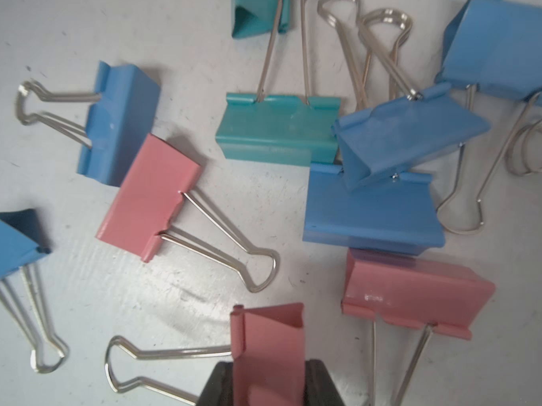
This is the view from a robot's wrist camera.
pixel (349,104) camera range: 0.12m
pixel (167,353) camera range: 0.12m
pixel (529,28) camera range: 0.10m
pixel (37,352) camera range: 0.13m
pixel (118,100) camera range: 0.11m
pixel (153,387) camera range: 0.12m
